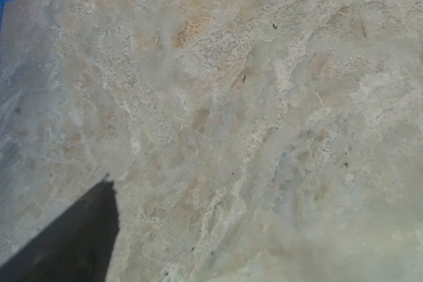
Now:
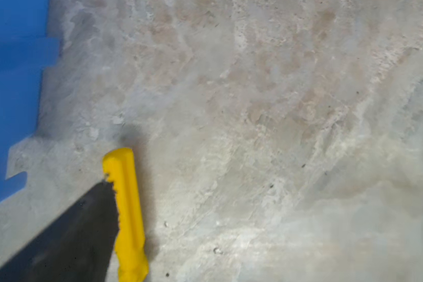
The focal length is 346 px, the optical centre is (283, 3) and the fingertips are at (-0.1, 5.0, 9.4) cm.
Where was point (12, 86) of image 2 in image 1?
out of view
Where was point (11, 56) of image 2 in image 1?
out of view
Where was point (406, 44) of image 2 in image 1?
[267, 125]
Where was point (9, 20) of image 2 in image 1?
out of view
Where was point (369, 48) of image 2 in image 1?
[239, 134]
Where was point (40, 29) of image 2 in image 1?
out of view
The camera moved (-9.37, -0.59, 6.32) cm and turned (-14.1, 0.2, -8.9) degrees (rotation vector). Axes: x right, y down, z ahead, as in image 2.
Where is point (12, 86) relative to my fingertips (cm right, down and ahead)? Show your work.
In image 1: out of view, so can't triangulate
Depth by eye ≈ 18.1 cm
Right of the camera ≈ -14.1 cm
Down from the camera ≈ 4.1 cm
From the fingertips = (right, down, depth) − fingertips = (-14.1, 4.1, 18.1) − (-0.1, 5.0, 9.4) = (-14.0, -0.9, 8.7) cm
Between the fingers? no
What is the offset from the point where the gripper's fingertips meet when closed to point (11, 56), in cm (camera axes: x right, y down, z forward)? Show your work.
In image 1: out of view, so can't triangulate
Depth by eye ≈ 17.0 cm
Right of the camera ≈ -13.3 cm
Down from the camera ≈ 2.4 cm
From the fingertips = (right, down, depth) − fingertips = (-13.3, 2.4, 17.0) − (-0.1, 5.0, 9.4) = (-13.2, -2.6, 7.6) cm
Between the fingers? no
